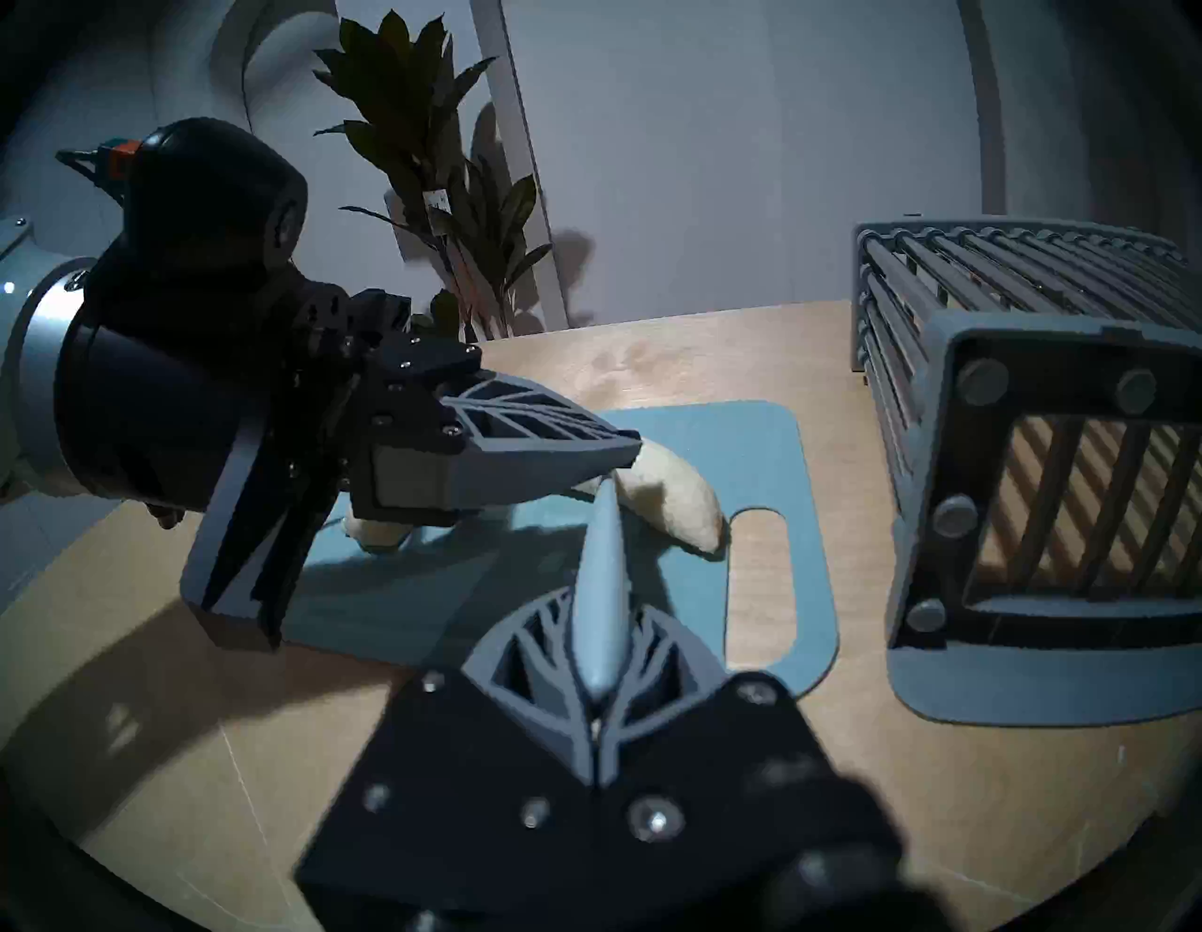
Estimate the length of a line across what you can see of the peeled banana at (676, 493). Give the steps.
Real span ≈ 2.6 cm
Opposite edges: (654, 526), (694, 468)
Span in the image = sqrt((694 - 654)^2 + (526 - 468)^2) = 70 px
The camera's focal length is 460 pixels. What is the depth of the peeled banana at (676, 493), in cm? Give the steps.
Distance = focal length * real span / span in the image = 460 * 2.6 / 70 = 17.1 cm
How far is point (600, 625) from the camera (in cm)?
8.4
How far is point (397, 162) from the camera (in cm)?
115.9
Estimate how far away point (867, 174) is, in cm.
104.8
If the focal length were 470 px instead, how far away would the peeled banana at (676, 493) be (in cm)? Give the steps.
Distance = focal length * real span / span in the image = 470 * 2.6 / 70 = 17.5 cm
